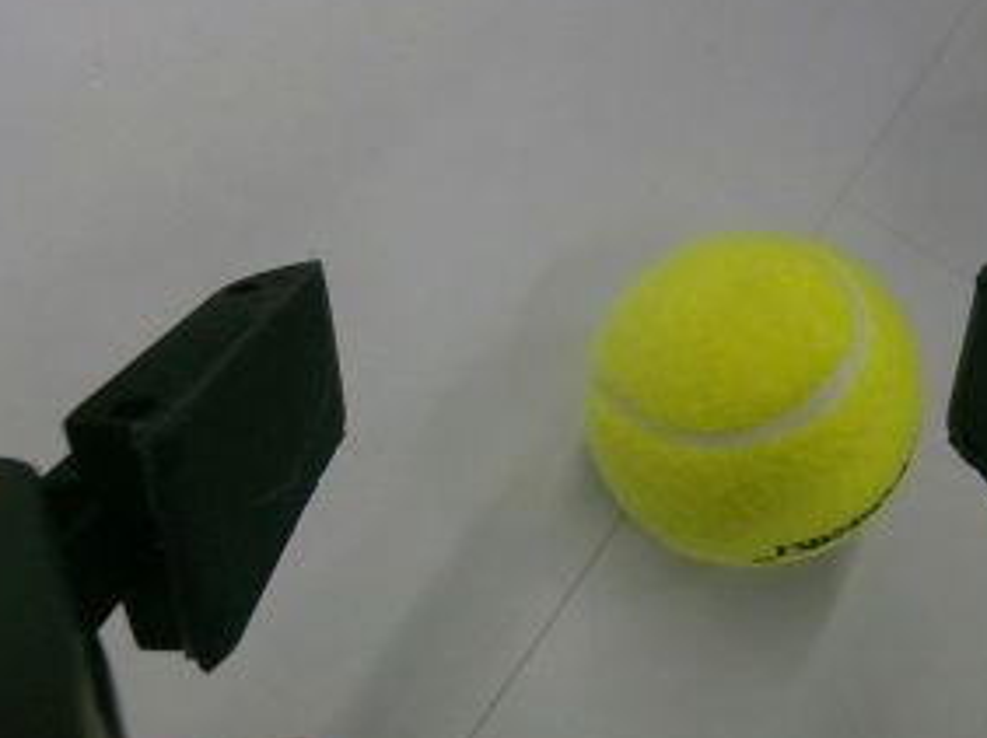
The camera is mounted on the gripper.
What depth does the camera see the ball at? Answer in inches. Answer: It's roughly 4.9 in from the lens.
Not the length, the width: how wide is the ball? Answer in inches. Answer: It's about 2.4 in across.
